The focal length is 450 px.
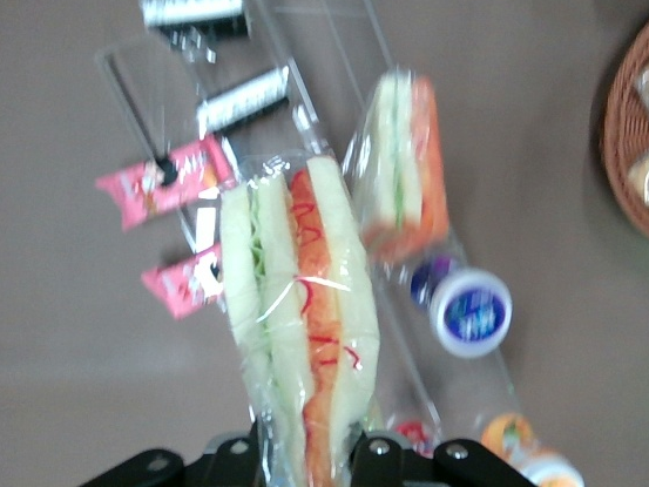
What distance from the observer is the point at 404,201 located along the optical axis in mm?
271

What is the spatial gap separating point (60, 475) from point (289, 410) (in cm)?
58.4

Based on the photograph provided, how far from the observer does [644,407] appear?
598 millimetres

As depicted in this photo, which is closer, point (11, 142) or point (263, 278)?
point (263, 278)

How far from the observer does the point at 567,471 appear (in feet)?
1.109

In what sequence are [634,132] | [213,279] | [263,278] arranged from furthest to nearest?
[634,132] > [213,279] > [263,278]

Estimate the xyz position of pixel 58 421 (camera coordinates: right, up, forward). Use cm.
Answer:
(-31.8, -21.4, 54.3)

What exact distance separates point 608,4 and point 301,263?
1.812ft

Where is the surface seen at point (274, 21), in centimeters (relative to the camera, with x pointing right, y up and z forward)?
(-5.3, 23.4, 48.1)

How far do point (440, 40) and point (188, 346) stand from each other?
1.484ft

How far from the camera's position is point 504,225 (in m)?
0.538

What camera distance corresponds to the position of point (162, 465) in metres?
0.103

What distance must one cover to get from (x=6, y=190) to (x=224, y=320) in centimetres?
27.1

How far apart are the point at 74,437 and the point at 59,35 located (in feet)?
1.489

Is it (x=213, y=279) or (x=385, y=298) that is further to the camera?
(x=385, y=298)

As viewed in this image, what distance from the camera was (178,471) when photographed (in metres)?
0.104

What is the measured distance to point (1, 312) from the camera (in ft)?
1.694

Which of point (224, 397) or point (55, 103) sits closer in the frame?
point (55, 103)

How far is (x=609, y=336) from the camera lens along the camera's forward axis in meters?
0.575

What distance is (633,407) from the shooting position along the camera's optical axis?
59.7cm

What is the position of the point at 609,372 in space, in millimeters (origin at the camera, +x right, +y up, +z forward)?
(382, -173, 584)

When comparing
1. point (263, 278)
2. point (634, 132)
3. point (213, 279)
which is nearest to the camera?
point (263, 278)

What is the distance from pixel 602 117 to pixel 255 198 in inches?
20.24
